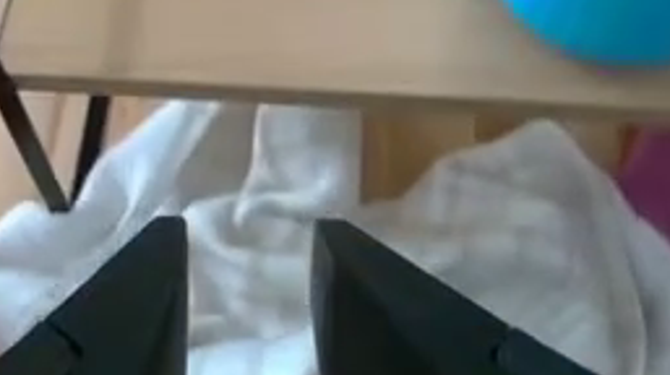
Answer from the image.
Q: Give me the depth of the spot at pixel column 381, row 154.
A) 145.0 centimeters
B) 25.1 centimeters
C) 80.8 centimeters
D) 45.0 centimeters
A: D)
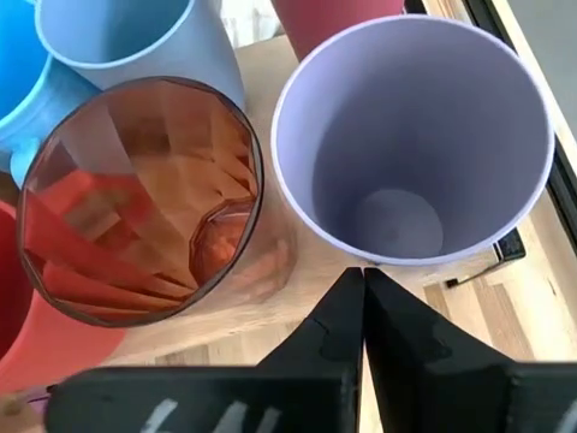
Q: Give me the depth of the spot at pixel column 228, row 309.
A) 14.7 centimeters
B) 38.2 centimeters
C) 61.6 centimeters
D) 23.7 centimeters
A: D)
